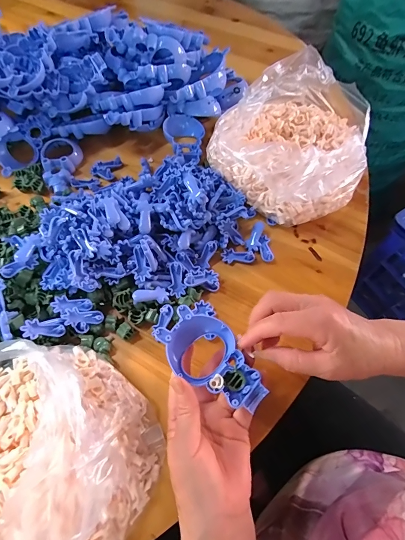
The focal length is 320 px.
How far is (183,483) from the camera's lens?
0.776ft

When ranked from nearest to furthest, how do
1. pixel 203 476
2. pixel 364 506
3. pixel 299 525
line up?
pixel 203 476 → pixel 364 506 → pixel 299 525

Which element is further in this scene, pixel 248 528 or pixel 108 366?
pixel 108 366

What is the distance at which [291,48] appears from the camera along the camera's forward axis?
59.3cm

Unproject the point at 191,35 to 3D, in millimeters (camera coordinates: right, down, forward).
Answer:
(-16, -352, 477)

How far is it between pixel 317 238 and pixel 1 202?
433mm

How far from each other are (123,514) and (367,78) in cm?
101.4

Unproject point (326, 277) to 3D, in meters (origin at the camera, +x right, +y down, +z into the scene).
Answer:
(0.146, 0.008, 0.376)

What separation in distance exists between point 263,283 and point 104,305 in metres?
0.184

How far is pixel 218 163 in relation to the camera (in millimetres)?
409

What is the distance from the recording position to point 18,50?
1.376 feet

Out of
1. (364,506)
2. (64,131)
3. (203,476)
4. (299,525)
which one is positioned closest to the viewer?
(203,476)

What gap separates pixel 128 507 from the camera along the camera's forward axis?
0.875 ft

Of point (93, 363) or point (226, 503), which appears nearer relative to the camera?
point (226, 503)

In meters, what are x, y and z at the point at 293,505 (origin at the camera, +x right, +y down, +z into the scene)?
(0.104, 0.269, 0.363)

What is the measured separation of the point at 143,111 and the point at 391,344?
42.6 cm

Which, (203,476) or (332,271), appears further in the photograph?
(332,271)

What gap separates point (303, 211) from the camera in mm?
383

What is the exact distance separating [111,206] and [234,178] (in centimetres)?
15.6

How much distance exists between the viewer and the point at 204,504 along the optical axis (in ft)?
0.757

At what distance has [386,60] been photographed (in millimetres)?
777

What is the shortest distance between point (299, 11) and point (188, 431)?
4.138 ft

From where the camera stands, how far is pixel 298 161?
13.52 inches
